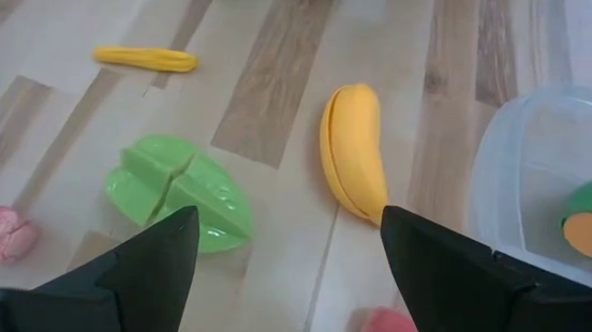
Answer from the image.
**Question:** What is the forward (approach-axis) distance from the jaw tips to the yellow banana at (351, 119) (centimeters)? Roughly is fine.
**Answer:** approximately 11 centimeters

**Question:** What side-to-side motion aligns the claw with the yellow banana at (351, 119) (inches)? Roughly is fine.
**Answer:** 2 inches to the right

